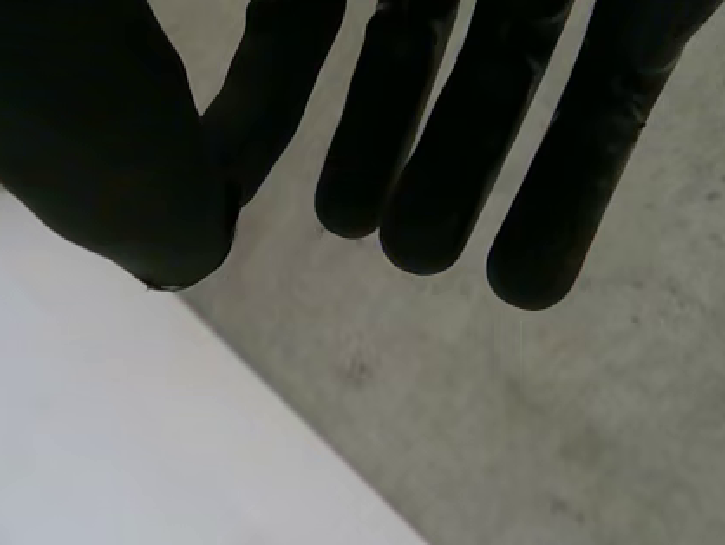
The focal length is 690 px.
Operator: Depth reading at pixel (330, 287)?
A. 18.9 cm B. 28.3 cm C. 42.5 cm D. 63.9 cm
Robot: D.
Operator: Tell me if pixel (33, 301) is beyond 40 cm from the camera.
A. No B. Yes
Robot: B.
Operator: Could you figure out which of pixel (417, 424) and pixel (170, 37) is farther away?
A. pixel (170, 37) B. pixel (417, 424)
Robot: A.
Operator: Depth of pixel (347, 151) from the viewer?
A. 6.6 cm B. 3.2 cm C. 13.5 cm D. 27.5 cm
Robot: C.
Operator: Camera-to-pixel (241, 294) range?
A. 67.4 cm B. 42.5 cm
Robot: A.
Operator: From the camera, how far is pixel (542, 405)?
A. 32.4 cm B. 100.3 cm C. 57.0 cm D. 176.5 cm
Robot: C.
